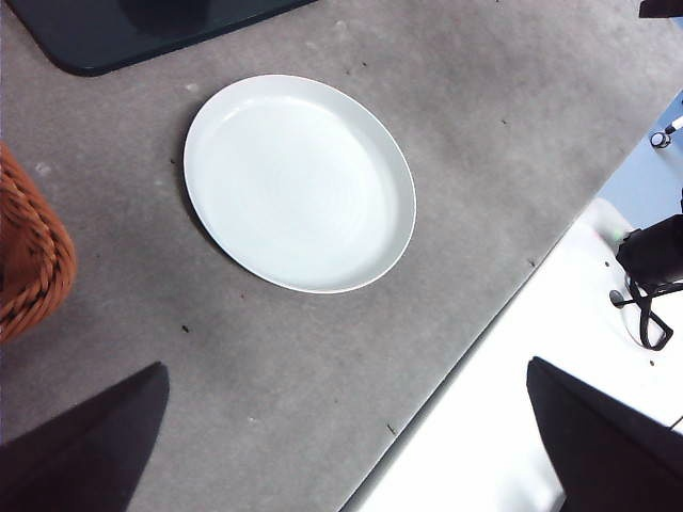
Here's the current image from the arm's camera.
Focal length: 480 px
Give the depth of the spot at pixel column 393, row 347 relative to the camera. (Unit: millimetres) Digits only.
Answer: 373
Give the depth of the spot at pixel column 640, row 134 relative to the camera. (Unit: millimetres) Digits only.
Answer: 632
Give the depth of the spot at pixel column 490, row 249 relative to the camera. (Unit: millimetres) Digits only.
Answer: 451
